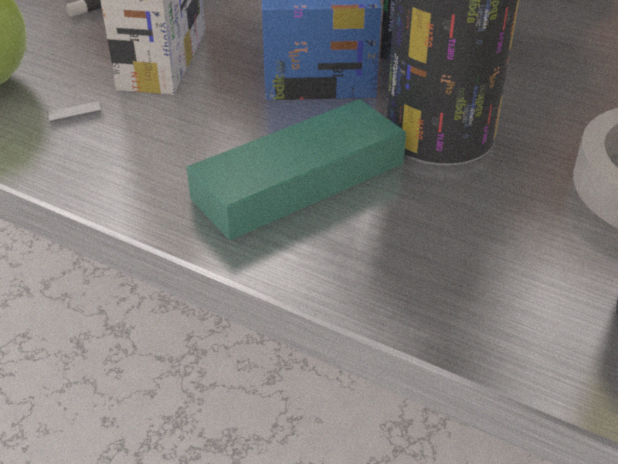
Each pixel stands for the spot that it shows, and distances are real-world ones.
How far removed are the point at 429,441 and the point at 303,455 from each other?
16.3cm

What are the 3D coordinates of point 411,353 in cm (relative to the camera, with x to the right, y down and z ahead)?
(4.7, 5.5, 38.5)

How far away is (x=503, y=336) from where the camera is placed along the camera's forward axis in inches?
15.47

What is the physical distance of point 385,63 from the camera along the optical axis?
0.584 m

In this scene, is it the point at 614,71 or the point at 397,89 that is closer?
the point at 397,89

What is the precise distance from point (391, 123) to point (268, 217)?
94 mm

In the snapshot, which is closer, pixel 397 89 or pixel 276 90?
pixel 397 89

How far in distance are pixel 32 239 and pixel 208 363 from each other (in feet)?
1.332

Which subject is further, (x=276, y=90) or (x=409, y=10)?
(x=276, y=90)

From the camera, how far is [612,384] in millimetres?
371

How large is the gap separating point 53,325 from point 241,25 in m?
0.745

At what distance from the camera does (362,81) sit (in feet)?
1.774

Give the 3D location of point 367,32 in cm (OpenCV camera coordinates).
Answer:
(3.6, -12.3, 51.8)

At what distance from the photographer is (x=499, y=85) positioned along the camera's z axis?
18.39 inches

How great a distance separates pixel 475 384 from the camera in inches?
14.65

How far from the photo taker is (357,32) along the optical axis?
20.40 inches

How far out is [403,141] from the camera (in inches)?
18.99
